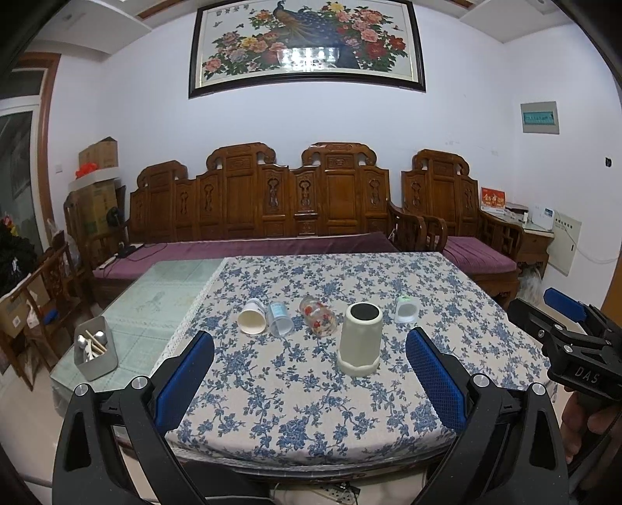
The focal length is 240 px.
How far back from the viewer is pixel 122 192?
161.2cm

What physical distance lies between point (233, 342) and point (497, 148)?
7.712 ft

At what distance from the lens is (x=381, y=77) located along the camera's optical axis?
1.308 meters

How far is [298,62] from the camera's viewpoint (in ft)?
4.200

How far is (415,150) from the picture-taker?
152.5 cm

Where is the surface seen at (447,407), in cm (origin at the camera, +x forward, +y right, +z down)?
(6.7, 5.1, 5.4)

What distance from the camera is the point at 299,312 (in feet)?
2.120

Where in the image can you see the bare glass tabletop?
(163,295)

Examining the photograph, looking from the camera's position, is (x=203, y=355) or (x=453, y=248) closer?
(x=203, y=355)

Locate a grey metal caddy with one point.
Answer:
[96, 349]

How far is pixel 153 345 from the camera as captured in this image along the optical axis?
0.505 m

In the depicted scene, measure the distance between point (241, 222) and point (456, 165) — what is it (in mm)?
1721

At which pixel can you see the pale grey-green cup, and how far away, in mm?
[360,341], 402 mm

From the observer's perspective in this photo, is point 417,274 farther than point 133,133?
No

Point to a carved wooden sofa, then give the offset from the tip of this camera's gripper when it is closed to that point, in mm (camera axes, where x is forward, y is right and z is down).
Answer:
(272, 198), offset (1485, -267, -493)

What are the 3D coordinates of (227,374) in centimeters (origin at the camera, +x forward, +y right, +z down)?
(43.6, -17.3, 22.8)

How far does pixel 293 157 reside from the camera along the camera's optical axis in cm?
157.9

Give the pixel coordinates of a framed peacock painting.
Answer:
[307, 43]

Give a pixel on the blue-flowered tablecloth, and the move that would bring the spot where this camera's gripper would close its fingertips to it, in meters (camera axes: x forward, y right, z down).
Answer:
(311, 408), offset (0.239, 0.002, 0.222)

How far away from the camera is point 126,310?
63.5cm

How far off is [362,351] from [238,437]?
271 mm

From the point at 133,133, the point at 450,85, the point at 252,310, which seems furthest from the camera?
the point at 133,133

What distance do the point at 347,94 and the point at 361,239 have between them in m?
1.071
